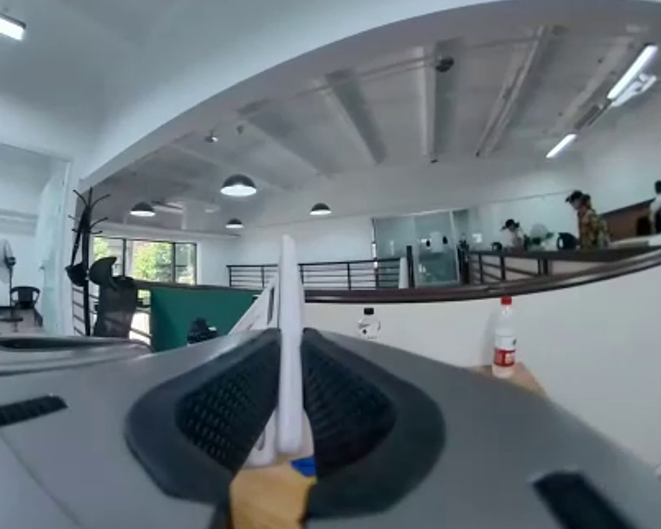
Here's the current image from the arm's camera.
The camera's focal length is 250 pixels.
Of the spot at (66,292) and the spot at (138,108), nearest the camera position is the spot at (138,108).
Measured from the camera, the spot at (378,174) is 546 cm away.
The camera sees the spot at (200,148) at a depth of 387 cm.
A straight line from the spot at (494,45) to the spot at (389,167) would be 343 cm long.
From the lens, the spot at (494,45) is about 203 cm away.
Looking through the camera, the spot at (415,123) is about 405 cm away.
